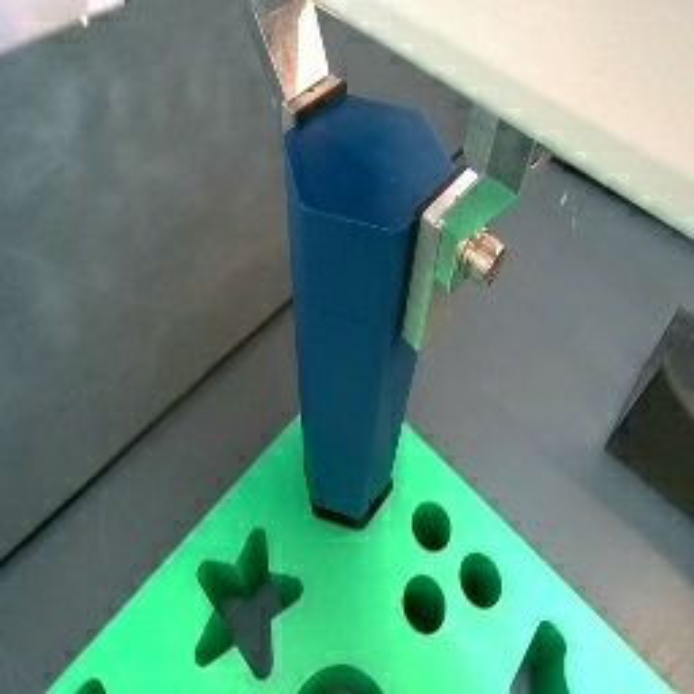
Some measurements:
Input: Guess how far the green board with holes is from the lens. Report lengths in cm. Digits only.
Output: 22.0
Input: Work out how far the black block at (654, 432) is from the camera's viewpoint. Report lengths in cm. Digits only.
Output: 27.1
